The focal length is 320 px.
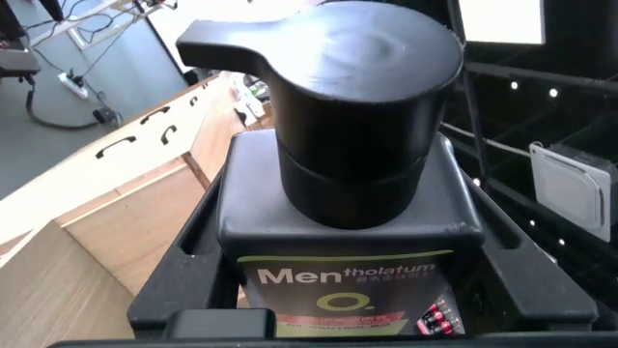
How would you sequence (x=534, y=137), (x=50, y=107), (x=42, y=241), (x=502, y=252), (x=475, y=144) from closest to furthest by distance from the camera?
(x=502, y=252) → (x=42, y=241) → (x=50, y=107) → (x=534, y=137) → (x=475, y=144)

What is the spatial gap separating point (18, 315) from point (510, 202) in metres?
5.274

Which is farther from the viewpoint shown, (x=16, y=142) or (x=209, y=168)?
(x=16, y=142)

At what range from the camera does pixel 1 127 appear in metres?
1.460

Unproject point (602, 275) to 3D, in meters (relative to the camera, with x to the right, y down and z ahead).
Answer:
(3.418, 1.209, 3.645)

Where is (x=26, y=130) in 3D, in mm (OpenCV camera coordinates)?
(-1442, -211, 1592)

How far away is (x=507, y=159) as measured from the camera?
14.482 feet

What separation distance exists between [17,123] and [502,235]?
2.129 meters

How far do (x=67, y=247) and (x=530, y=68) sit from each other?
4.259 metres

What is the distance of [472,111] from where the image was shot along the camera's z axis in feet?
14.887

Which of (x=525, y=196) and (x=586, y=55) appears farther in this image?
(x=525, y=196)

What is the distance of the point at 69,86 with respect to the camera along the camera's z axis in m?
2.067

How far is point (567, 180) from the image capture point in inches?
133.80

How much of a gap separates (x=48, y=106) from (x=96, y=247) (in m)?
1.752

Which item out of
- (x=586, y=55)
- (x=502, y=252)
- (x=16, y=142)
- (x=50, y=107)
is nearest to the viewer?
(x=502, y=252)

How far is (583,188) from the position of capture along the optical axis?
3254mm

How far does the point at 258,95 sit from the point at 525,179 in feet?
13.372

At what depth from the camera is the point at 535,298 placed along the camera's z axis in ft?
0.222

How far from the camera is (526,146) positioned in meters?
4.025

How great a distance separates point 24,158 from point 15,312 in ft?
4.785

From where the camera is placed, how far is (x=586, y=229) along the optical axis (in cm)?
349.0

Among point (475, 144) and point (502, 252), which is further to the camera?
point (475, 144)

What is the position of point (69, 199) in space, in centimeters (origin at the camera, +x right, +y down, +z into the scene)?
(-49.2, 5.8, 64.0)
